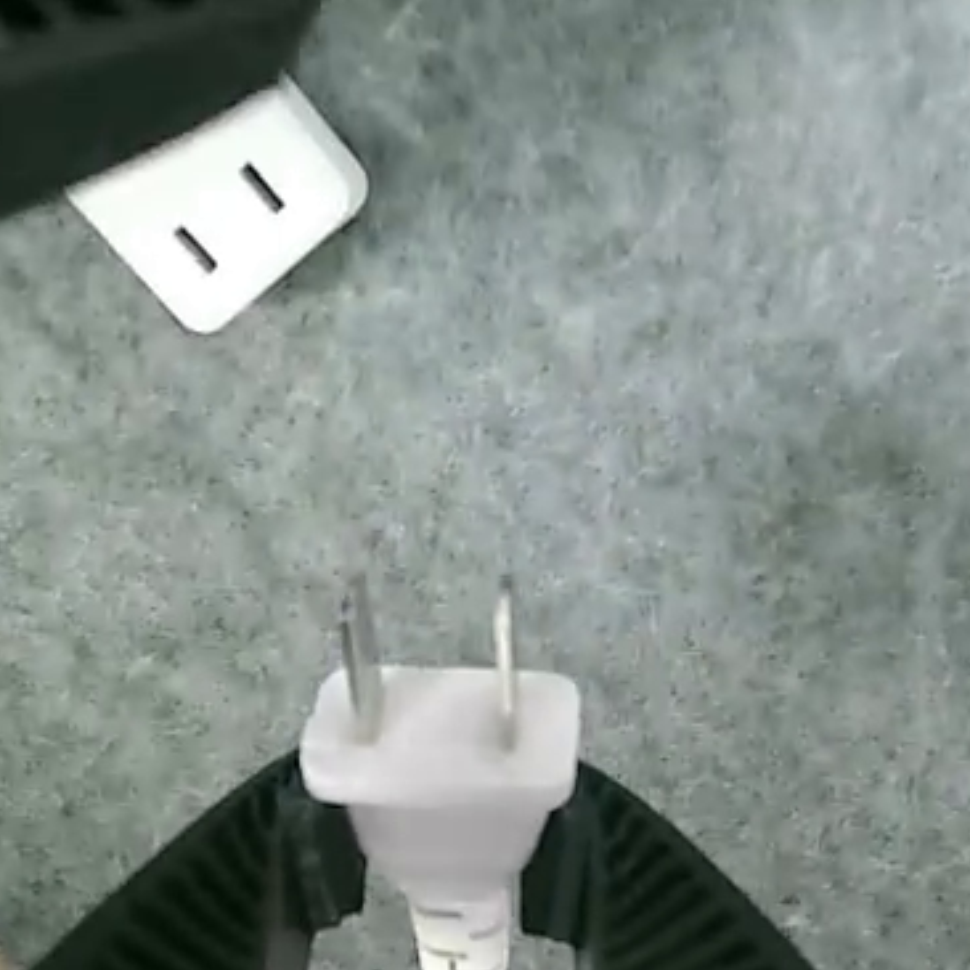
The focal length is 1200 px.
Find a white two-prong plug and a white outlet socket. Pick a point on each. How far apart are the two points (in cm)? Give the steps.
White two-prong plug: at (438, 732), depth ≈ 12.1 cm
White outlet socket: at (213, 215), depth ≈ 16.8 cm
Difference across the image ≈ 7.4 cm
Depth difference = 16.8 - 12.1 = 4.7 cm
Straight-line distance = √(difference across the image² + depth difference²) = √(7.4² + 4.7²) = 8.8 cm
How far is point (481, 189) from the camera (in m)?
0.176
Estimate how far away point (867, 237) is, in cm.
17.7
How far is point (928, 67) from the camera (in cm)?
16.7
